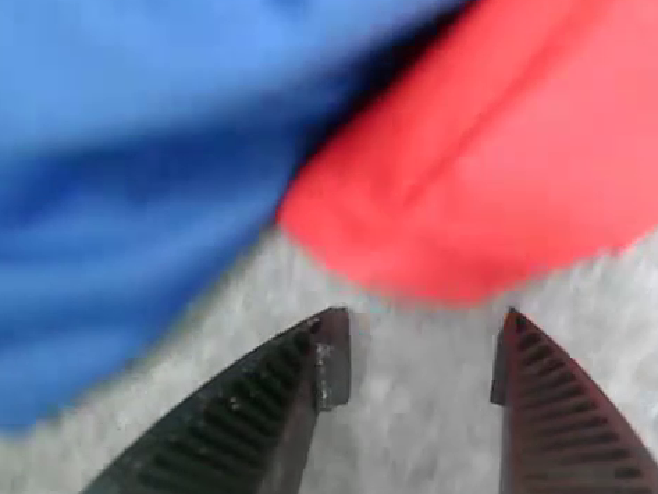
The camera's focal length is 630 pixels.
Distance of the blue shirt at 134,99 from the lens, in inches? 2.6 in
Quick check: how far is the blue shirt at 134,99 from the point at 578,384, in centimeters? 8.2 cm
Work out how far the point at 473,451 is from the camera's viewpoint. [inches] 5.5 in
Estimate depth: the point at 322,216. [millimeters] 111 mm
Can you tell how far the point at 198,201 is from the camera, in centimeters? 10.3 cm
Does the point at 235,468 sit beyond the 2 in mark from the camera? yes
